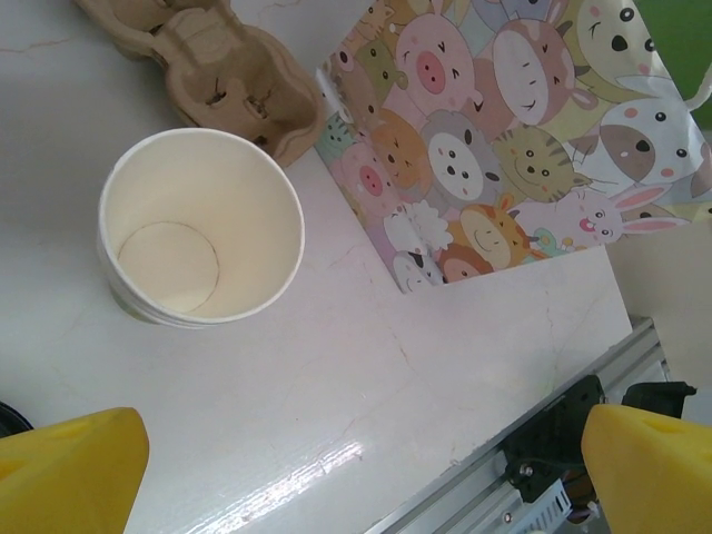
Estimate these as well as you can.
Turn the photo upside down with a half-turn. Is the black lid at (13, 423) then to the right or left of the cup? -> right
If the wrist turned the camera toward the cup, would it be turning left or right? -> left
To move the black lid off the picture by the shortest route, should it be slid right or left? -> left
